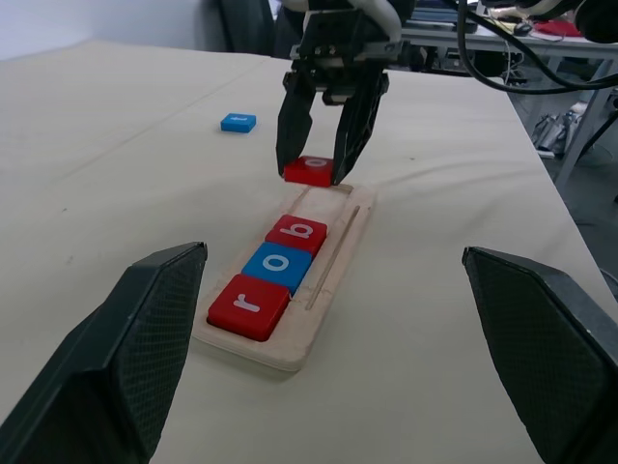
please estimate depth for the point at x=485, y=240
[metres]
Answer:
0.260
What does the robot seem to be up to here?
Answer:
Placing letter tiles to spell a word
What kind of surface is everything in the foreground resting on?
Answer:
Everything rests on a large, pale tabletop.
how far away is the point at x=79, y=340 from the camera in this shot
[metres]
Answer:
0.059
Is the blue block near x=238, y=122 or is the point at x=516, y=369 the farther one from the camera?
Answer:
blue block near x=238, y=122
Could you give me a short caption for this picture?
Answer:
A robot gripper holds a red letter tile over a wooden tray that spells out "rob" so far.
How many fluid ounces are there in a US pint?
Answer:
16 fluid ounces
